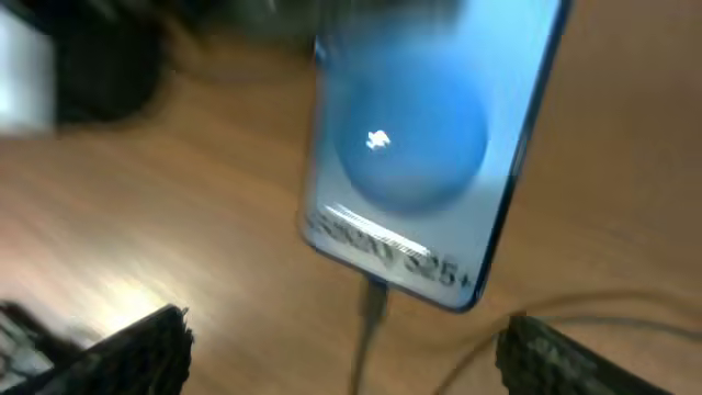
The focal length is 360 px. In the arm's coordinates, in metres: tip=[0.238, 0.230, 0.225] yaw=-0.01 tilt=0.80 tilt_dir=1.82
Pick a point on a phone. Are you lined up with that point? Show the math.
Phone: pixel (430, 94)
Spot straight below the gripper: (418, 323)
Offset right in the picture ≈ 0.027 m
Offset up in the picture ≈ 0.069 m
Picture right, in the arm's axes = (cos(yaw), sin(yaw)) = (cos(-0.01), sin(-0.01)) = (1.000, -0.010)
Picture up, in the arm's axes = (-sin(yaw), cos(yaw)) = (0.010, 1.000)
Move = offset right * picture right + offset up * picture up = 0.027 * (1.000, -0.010) + 0.069 * (0.010, 1.000) = (0.028, 0.069) m
Target = tip + move = (0.238, 0.230) + (0.028, 0.069) = (0.266, 0.299) m
Distance to move = sqrt(0.028^2 + 0.069^2) = 0.074 m
Lined up (within 0.02 m)? 0.074 >= 0.02, so no
